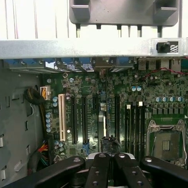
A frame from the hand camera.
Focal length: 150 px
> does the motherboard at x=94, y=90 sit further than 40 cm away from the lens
no
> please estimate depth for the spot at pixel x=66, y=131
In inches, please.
11.4 in
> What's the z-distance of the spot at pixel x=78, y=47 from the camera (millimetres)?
136 mm
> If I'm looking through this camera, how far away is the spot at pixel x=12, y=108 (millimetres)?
202 mm
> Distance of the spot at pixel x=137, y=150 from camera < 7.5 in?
no
